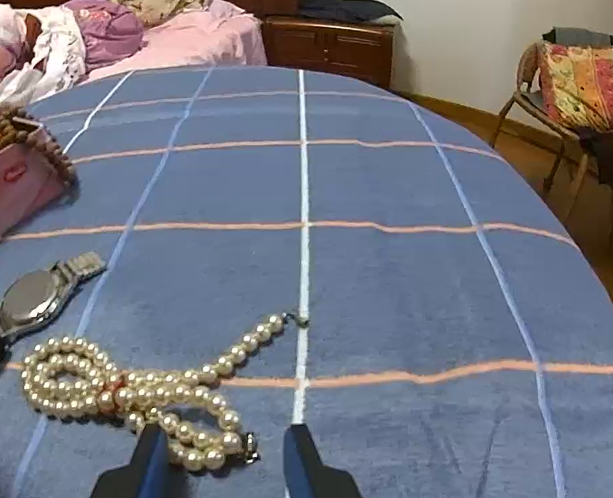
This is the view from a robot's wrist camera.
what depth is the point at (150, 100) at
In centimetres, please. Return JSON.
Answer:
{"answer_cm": 34}
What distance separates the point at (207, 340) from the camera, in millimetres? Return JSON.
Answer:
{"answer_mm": 150}
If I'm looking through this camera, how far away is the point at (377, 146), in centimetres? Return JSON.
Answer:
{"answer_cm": 27}
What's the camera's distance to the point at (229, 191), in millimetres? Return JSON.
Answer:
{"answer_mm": 231}
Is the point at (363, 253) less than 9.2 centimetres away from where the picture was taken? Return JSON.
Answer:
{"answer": false}
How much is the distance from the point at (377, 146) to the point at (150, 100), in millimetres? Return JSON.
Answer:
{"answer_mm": 208}
